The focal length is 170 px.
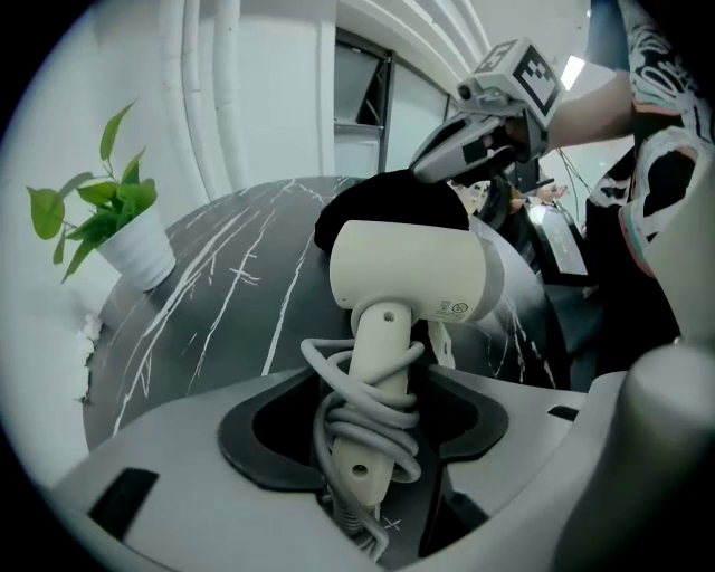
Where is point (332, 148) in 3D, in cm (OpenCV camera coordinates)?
(-17.7, -88.2, 89.2)

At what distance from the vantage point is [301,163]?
0.815 metres

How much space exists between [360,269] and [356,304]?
0.025m

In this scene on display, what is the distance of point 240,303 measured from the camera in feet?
0.499

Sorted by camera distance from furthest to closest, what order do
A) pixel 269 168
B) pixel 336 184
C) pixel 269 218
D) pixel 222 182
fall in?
pixel 269 168
pixel 222 182
pixel 336 184
pixel 269 218

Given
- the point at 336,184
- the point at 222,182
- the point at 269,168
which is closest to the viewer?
the point at 336,184

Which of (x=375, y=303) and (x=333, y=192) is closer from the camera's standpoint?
(x=375, y=303)

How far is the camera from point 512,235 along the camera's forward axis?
0.850 meters

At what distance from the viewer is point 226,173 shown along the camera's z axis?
0.469m

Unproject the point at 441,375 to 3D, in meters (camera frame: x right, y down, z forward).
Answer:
(0.049, 0.054, 0.089)

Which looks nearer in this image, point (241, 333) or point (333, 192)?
point (241, 333)

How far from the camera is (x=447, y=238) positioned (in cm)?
10.9

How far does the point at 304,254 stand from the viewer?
0.210m

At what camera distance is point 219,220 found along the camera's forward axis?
0.901 feet

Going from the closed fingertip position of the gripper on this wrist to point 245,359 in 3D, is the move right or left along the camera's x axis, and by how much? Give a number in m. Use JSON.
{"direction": "left", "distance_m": 0.102}

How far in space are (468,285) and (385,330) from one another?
0.065 meters

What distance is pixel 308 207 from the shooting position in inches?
12.24

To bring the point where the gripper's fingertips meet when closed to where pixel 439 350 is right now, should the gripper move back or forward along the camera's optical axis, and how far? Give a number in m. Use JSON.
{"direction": "forward", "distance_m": 0.022}

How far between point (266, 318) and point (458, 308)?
0.532 ft

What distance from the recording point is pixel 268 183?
443mm

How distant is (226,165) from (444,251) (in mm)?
781

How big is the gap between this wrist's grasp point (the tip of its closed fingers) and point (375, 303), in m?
0.042

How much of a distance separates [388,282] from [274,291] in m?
0.122

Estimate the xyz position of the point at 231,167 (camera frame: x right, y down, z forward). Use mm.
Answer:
(-480, -447, 462)

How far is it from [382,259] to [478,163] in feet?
0.453

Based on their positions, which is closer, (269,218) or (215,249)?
(215,249)

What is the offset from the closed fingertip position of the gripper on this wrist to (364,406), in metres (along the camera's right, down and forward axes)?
(-0.005, 0.013, -0.028)
